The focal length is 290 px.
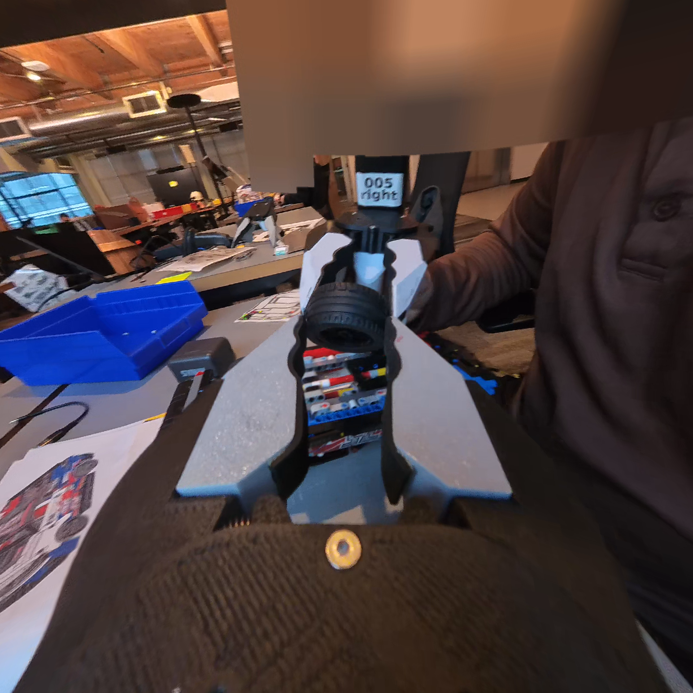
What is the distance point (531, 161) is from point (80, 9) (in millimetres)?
5978

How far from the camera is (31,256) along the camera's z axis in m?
2.576

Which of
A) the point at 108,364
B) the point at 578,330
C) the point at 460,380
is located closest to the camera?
the point at 460,380

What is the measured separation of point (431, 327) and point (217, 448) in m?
0.344

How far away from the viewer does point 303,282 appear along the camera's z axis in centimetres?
18.4

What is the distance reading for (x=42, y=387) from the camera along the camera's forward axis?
52.5 cm

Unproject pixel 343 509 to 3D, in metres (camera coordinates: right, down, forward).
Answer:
(-0.002, 0.130, 0.232)

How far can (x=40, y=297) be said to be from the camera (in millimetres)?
2598

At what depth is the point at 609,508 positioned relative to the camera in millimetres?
196

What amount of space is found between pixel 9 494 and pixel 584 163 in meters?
0.626

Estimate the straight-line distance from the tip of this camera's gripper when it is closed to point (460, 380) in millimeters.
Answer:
75

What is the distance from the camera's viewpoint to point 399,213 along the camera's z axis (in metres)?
0.266

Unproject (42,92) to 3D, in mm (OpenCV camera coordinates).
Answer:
(-5181, -4326, 4954)

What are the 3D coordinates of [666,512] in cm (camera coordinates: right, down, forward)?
(17.9, 9.3, 16.2)

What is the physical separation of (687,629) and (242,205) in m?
2.975

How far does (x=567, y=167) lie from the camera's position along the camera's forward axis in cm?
25.0

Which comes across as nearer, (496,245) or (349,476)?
(349,476)

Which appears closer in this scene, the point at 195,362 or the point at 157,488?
the point at 157,488

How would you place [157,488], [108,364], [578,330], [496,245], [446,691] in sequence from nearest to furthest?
1. [446,691]
2. [157,488]
3. [578,330]
4. [496,245]
5. [108,364]

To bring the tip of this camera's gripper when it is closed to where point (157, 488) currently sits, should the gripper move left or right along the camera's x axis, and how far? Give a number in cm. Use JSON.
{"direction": "left", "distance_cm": 4.1}

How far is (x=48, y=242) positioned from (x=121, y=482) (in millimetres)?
1076

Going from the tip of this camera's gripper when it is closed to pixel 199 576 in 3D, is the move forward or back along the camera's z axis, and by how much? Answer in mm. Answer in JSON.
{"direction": "back", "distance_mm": 106}

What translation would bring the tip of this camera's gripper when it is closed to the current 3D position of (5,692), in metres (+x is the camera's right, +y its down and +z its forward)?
(-0.183, 0.201, 0.004)

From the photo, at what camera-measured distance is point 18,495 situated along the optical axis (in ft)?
1.004

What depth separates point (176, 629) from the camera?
41mm

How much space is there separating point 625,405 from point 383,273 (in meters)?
0.190

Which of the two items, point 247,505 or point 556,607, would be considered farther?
point 247,505
